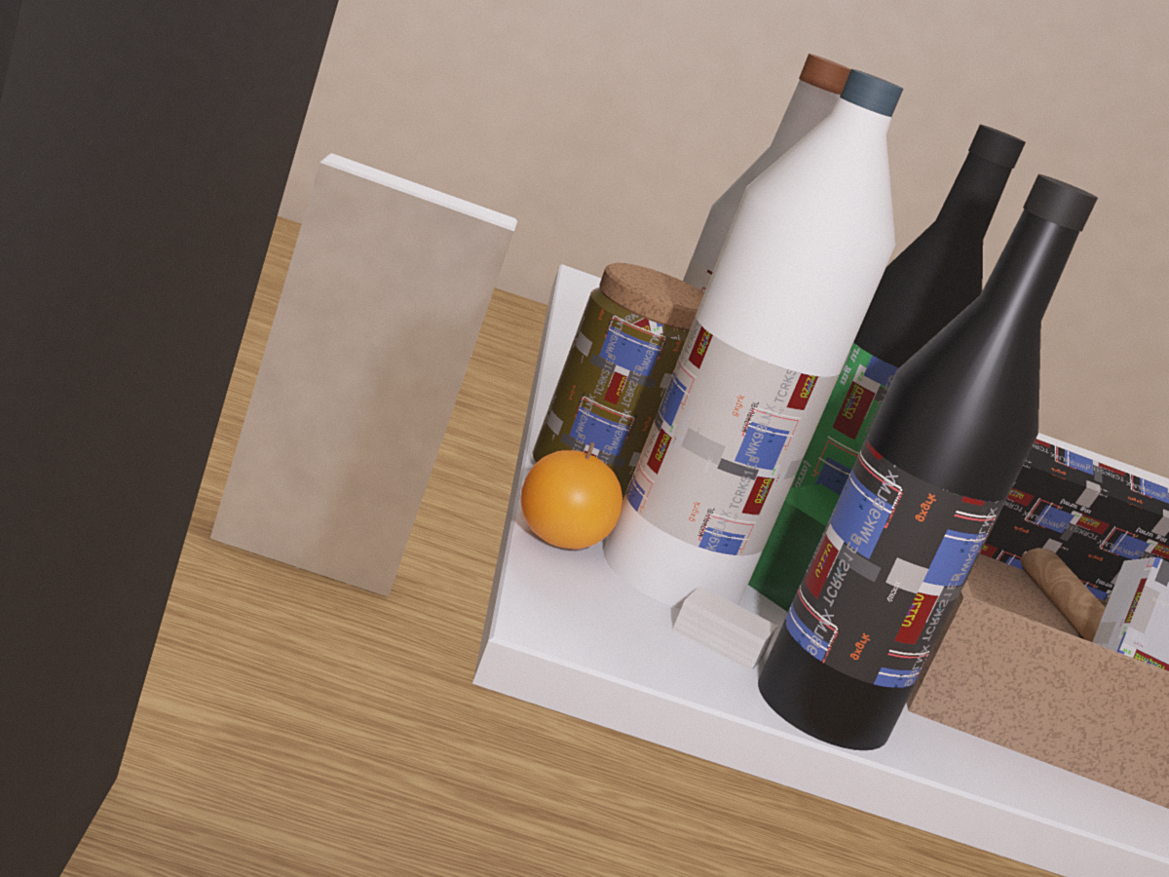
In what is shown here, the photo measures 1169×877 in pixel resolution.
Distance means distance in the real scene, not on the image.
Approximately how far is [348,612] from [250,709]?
13.47 inches

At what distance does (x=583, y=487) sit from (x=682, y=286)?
182 mm

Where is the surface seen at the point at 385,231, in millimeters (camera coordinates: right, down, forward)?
(-289, -300, 2169)

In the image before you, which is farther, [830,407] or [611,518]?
[830,407]

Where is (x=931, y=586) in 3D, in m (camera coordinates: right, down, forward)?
(0.173, 0.073, 0.745)

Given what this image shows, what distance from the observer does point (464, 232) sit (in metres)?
2.166

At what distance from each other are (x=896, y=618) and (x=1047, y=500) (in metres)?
0.380

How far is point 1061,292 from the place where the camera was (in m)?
4.310

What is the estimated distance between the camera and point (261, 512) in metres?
2.326

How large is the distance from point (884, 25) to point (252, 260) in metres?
2.948

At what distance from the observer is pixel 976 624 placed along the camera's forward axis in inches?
32.39

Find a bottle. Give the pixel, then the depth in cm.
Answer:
(923,495), 72.9 cm

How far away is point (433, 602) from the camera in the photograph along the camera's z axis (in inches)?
94.97

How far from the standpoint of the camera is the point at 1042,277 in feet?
2.335

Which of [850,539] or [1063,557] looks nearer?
[850,539]

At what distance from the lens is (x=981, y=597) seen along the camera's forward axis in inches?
41.07

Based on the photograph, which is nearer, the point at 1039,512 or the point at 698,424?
the point at 698,424

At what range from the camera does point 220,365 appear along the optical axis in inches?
58.51
